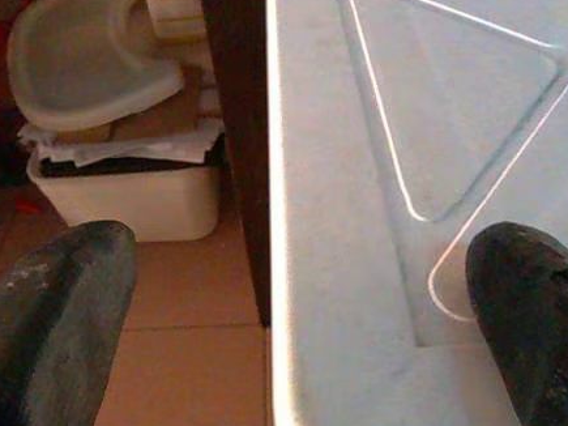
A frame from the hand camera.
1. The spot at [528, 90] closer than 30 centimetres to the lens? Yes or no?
Yes.
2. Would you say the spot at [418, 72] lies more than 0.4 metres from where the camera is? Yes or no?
No.
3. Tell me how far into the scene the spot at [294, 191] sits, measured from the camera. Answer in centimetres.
12.6 centimetres.
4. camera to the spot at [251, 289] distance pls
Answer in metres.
0.881 metres.
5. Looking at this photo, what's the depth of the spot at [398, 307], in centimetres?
10.3 centimetres.
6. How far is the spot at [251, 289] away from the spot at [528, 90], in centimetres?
75.6 centimetres.
